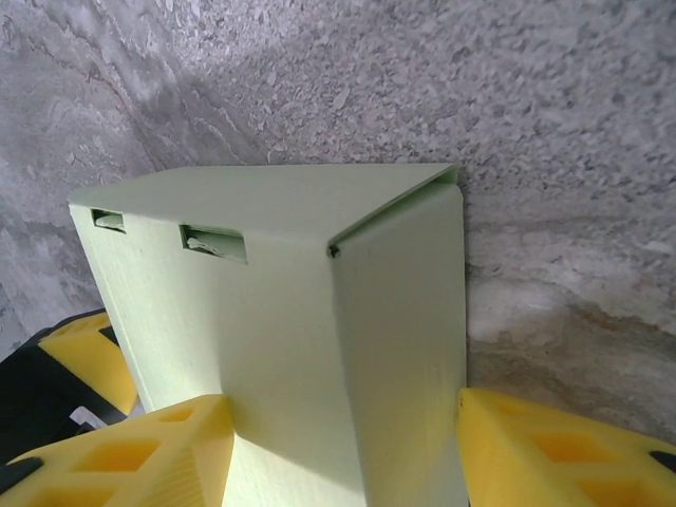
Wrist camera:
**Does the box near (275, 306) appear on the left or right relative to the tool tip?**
left

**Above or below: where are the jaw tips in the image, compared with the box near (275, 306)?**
below

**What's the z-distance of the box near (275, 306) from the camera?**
around 69mm

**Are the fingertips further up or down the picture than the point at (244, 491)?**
up

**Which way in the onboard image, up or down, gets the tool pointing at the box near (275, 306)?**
up

